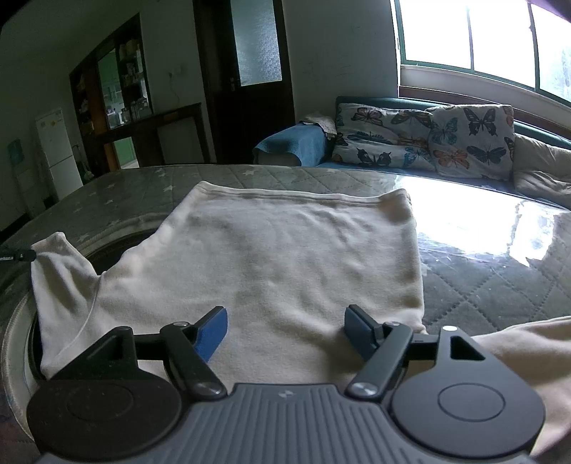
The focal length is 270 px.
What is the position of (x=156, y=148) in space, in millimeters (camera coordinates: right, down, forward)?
(-1448, -1115, 2584)

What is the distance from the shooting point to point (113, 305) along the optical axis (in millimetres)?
195

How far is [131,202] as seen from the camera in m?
0.41

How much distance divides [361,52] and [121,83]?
2.83 m

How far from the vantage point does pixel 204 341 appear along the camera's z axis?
0.333ft

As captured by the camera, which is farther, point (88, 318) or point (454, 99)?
point (454, 99)

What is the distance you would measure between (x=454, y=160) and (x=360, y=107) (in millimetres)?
658

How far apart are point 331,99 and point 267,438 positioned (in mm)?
1999

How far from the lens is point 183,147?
8.120 feet

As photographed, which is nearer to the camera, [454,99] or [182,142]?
[454,99]

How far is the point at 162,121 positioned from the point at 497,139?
2.53 m

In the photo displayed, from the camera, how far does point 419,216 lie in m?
0.27

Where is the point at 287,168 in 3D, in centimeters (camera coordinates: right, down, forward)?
(0.2, -13.3, 43.4)

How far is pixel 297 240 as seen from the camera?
0.810ft

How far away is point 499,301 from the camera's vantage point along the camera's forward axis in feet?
0.51

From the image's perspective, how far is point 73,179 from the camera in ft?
9.71

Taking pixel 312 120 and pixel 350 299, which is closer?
pixel 350 299

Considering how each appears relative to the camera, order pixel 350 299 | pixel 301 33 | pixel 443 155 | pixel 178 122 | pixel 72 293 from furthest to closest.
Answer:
1. pixel 178 122
2. pixel 301 33
3. pixel 443 155
4. pixel 72 293
5. pixel 350 299

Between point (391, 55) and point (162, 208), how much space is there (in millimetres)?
1781

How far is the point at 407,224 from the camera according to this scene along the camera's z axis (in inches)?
9.56

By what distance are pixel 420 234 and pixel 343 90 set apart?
69.63 inches

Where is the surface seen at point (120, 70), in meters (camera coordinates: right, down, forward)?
(-2.056, -2.192, 2.258)

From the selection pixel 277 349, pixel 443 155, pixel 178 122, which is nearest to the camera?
pixel 277 349
